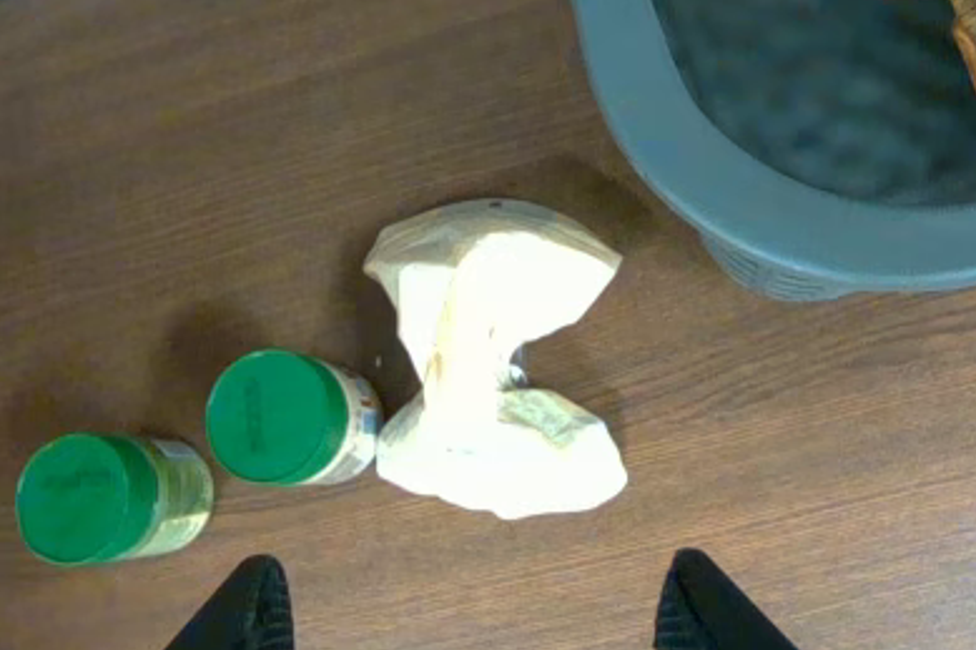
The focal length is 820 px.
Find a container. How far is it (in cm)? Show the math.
Pixel: (111, 490)
Edges: (114, 435), (114, 560)
Apparent size = 560 − 435 = 125 px
Real size ≈ 6.3 cm
Distance from the camera = focal length × real size ÷ apparent size = 820 × 6.3 ÷ 125 = 41.3 cm
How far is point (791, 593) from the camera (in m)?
0.415
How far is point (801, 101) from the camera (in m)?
0.439
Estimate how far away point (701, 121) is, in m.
0.184
